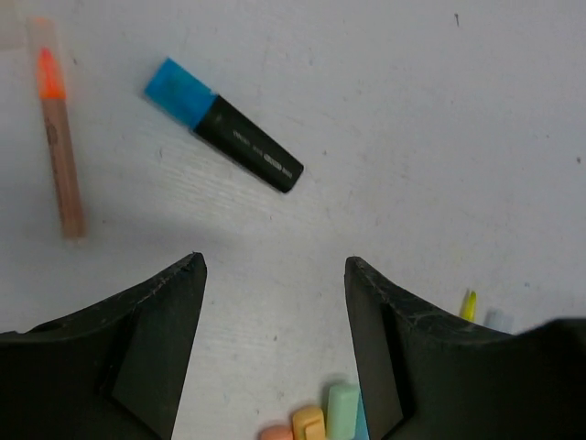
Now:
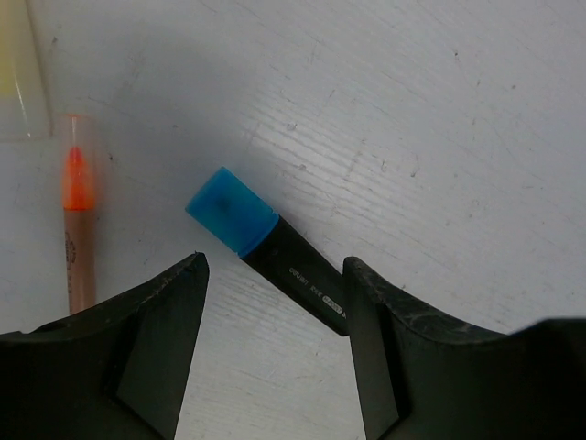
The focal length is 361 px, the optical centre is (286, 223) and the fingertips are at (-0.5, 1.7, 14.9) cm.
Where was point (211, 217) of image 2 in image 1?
[164, 97]
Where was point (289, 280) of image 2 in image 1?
[235, 144]
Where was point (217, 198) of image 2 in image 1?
[166, 81]
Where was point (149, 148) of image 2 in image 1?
[106, 47]
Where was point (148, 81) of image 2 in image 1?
out of view
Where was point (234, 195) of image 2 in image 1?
[180, 78]
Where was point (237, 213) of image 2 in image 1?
[184, 92]
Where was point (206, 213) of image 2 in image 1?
[159, 94]
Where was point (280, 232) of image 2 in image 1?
[220, 103]
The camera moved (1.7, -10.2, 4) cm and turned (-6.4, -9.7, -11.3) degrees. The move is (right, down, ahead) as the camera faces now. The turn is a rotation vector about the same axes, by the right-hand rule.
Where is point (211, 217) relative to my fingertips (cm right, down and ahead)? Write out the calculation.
Same point in image 1: (164, 97)
Lens distortion: small
Without the rotation = (164, 97) rotated by (6.4, 9.7, 11.3) degrees = (255, 39)
Parallax in y = 39 − 217 = -178 px
Pixels from centre = 39 − 223 = -184 px
Depth = (focal length × move down − pixels from centre × move ahead) ÷ parallax = (361 × (-10.2) − (-184) × 4) ÷ (-178) = (-3682.2 − (-736)) ÷ (-178) = -2946.2 ÷ (-178) = 16.6 cm
Right of the camera = (x − centre x) × depth ÷ focal length = (211 − 286) × 16.6 ÷ 361 = -3.4 cm
Down from the camera = (y − centre y) × depth ÷ focal length = (217 − 223) × 16.6 ÷ 361 = -0.3 cm
Offset = (right, down, depth) − fingertips = (-3.4, -0.3, 16.6) − (-0.5, 1.7, 14.9) = (-2.9, -2.0, 1.7) cm
Between the fingers? no
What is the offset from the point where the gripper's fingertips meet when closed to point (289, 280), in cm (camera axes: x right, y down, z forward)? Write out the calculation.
Same point in image 1: (235, 144)
Lens distortion: small
Without the rotation = (235, 144) rotated by (6.4, 9.7, 11.3) degrees = (316, 99)
Parallax in y = 99 − 280 = -181 px
Pixels from centre = 99 − 223 = -124 px
Depth = (focal length × move down − pixels from centre × move ahead) ÷ parallax = (361 × (-10.2) − (-124) × 4) ÷ (-181) = (-3682.2 − (-496)) ÷ (-181) = -3186.2 ÷ (-181) = 17.6 cm
Right of the camera = (x − centre x) × depth ÷ focal length = (289 − 286) × 17.6 ÷ 361 = 0.1 cm
Down from the camera = (y − centre y) × depth ÷ focal length = (280 − 223) × 17.6 ÷ 361 = 2.8 cm
Offset = (right, down, depth) − fingertips = (0.1, 2.8, 17.6) − (-0.5, 1.7, 14.9) = (0.6, 1.1, 2.7) cm
Between the fingers? no
